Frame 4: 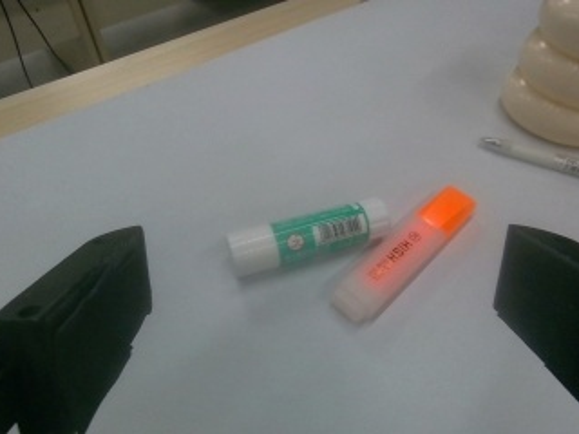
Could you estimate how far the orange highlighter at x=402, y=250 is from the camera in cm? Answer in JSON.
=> {"estimate_cm": 23}
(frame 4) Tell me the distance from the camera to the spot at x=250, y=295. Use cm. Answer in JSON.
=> {"estimate_cm": 22}
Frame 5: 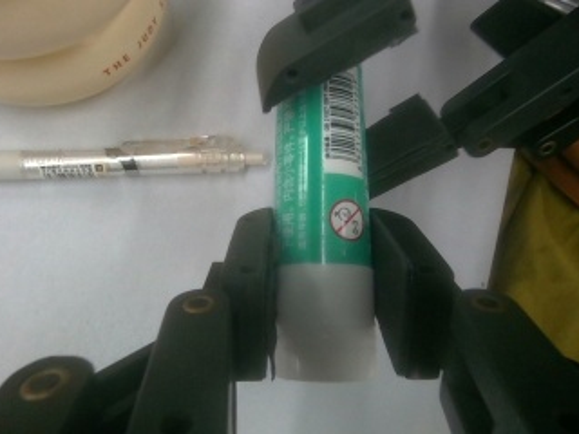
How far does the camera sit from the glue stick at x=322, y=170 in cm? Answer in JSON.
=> {"estimate_cm": 8}
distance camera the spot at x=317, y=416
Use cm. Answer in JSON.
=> {"estimate_cm": 16}
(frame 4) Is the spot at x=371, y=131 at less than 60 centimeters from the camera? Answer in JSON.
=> {"estimate": true}
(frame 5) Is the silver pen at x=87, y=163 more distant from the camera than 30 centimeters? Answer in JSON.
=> {"estimate": false}
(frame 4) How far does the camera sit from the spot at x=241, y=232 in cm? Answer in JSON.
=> {"estimate_cm": 22}
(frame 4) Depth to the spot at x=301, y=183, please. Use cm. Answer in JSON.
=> {"estimate_cm": 28}
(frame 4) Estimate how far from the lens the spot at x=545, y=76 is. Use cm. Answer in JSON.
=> {"estimate_cm": 29}
